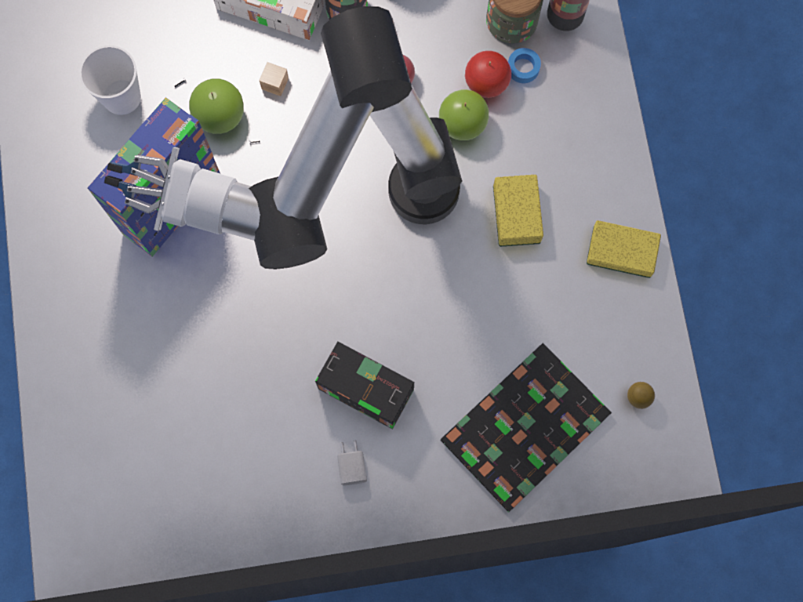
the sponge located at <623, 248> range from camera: 1.80 m
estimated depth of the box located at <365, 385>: 1.71 m
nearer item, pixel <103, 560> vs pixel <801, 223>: Pixel <103, 560>
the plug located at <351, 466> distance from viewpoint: 1.73 m
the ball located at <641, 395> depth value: 1.74 m
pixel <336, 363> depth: 1.72 m
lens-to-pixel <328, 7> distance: 1.87 m
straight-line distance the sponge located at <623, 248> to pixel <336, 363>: 0.46 m
